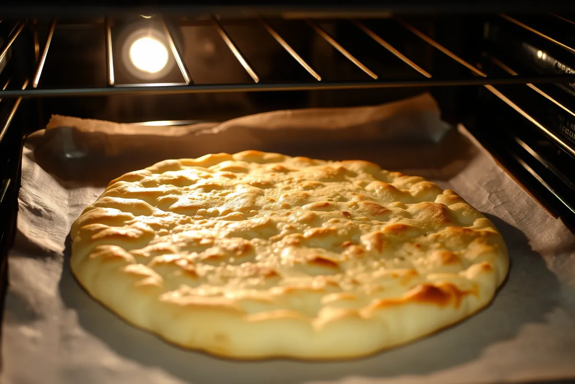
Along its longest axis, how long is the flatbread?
Roughly 301 mm.

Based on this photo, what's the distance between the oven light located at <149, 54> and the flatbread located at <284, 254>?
Straight line: 303 mm.

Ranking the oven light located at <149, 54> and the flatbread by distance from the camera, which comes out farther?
The oven light is farther.

